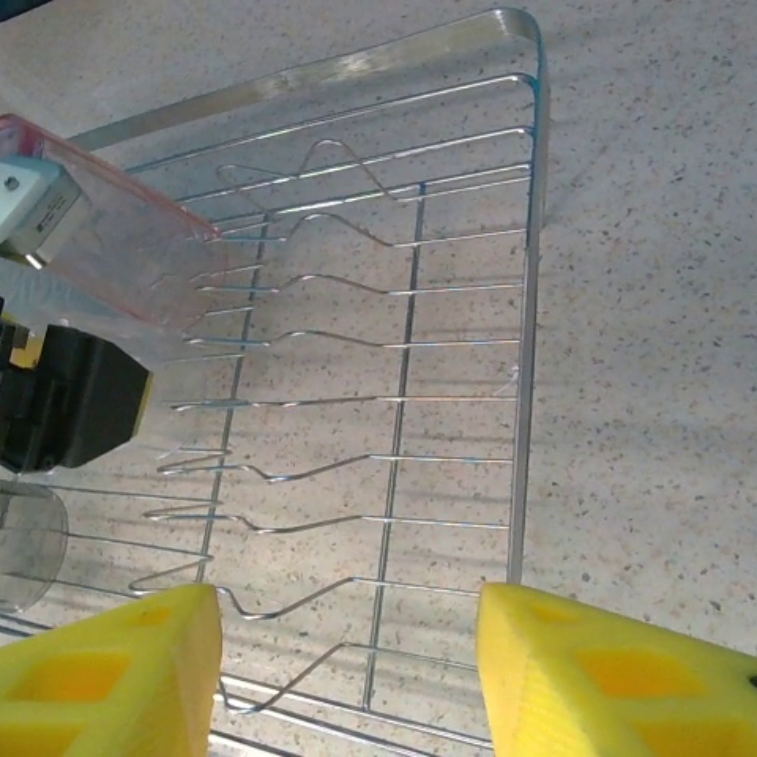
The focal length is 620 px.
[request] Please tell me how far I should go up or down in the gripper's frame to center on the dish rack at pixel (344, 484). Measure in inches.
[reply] down by 5.2 inches
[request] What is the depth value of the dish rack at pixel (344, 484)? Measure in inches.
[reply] 13.7 inches
